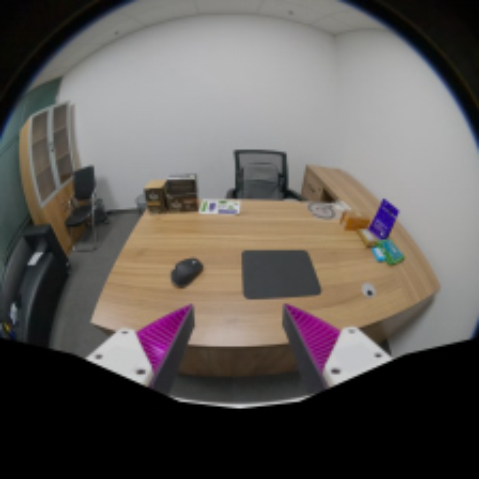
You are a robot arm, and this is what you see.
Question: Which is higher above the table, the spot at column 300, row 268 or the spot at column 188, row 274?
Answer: the spot at column 188, row 274

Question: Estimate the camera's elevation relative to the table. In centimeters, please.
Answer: 47.9 centimetres

